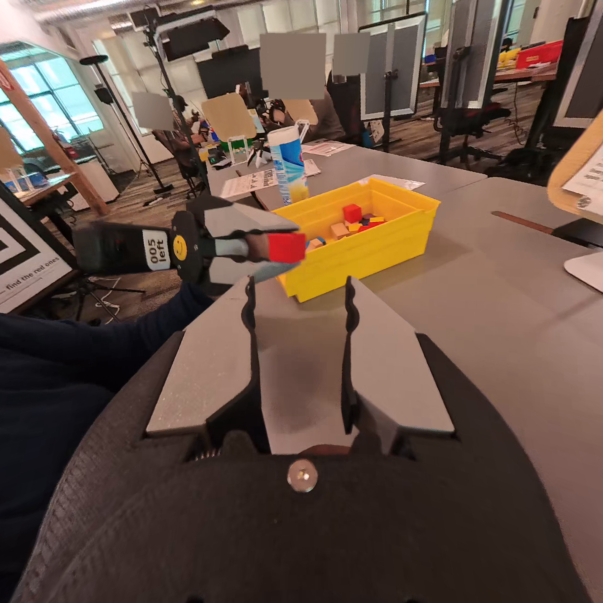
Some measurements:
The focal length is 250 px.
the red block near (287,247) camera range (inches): 7.0
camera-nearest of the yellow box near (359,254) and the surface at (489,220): yellow box near (359,254)
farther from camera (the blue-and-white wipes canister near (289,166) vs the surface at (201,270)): blue-and-white wipes canister near (289,166)
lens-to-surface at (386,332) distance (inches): 3.6
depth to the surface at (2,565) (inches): 6.5
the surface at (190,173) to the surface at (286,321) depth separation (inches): 124.7
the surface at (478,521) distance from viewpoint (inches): 1.7
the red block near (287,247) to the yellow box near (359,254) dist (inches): 11.0
